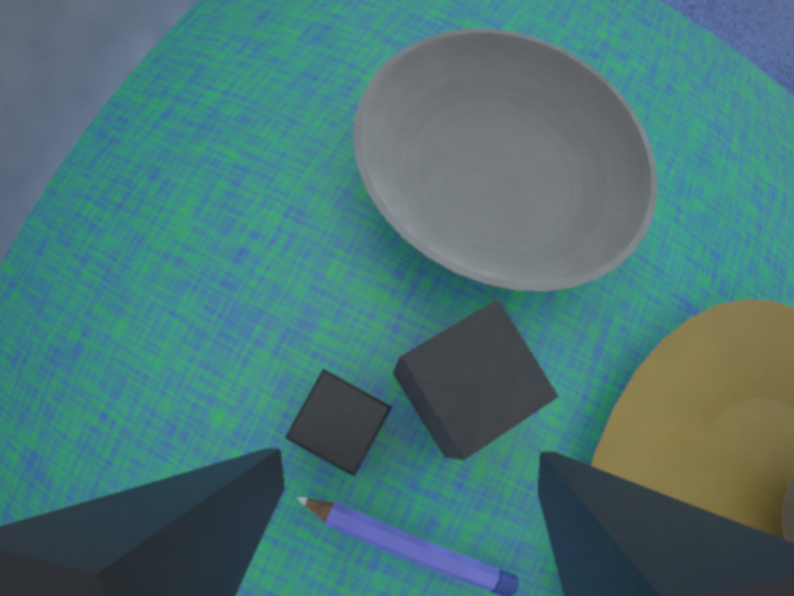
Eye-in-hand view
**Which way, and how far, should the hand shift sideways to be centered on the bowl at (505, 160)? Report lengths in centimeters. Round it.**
right 4 centimeters

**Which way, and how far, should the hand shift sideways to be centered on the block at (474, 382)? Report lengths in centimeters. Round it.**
right 2 centimeters

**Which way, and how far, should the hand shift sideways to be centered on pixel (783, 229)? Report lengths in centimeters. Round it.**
right 21 centimeters

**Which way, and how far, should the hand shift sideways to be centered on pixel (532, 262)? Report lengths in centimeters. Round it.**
right 5 centimeters

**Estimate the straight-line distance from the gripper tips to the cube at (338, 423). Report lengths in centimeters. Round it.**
4 centimeters

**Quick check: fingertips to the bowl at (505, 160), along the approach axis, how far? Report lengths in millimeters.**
101 millimeters

